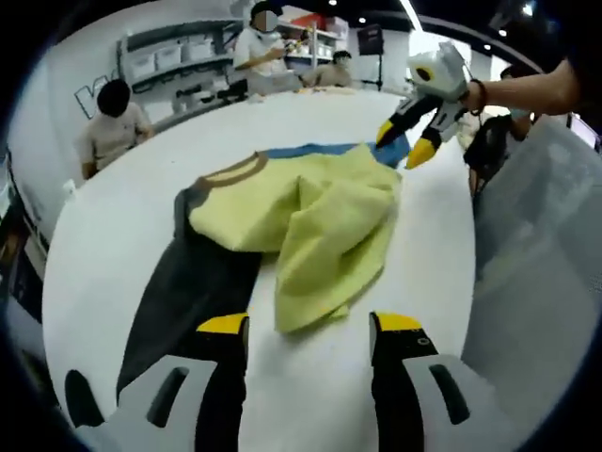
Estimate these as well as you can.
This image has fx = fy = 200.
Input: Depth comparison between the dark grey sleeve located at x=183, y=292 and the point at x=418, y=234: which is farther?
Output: The point at x=418, y=234 is further away.
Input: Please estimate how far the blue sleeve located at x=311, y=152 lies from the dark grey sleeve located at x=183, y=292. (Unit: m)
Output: roughly 0.317 meters
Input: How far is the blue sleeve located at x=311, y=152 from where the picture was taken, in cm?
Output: 36.4 centimeters from the camera.
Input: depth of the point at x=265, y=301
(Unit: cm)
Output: About 16.3 centimeters.
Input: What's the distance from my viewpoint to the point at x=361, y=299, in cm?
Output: I'd estimate 16.3 centimeters.
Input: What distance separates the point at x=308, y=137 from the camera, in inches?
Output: Around 17.6 inches.
